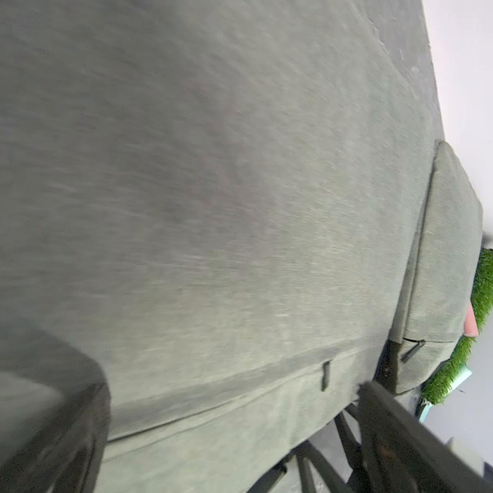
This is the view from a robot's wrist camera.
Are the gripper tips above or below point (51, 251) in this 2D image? below
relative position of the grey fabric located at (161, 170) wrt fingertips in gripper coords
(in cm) 2.4 cm to the left, then 6.5 cm up, then 3.8 cm forward
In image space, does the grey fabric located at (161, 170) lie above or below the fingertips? above
